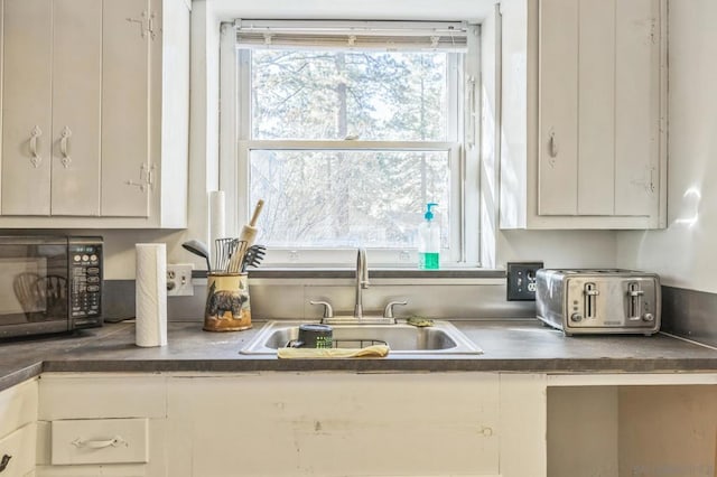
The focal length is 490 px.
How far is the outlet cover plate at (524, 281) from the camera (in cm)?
184.6
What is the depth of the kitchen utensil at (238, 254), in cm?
164.9
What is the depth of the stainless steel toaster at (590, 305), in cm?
152.4
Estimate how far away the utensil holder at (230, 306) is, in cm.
161.1
